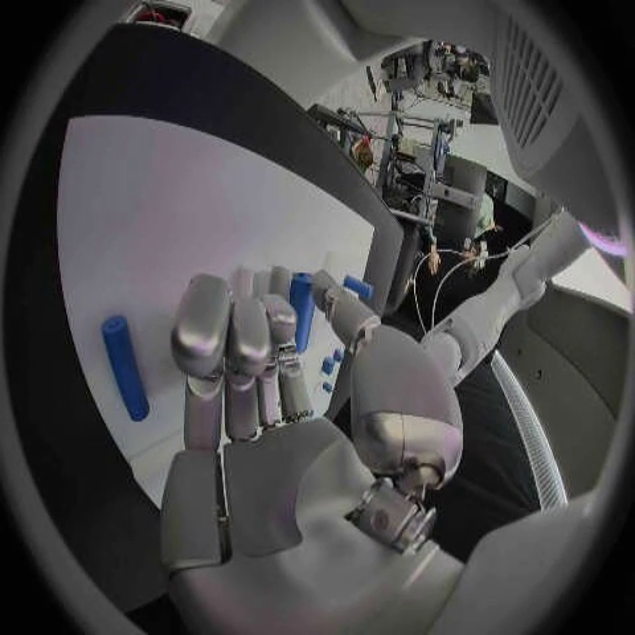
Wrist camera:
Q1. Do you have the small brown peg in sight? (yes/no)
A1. no

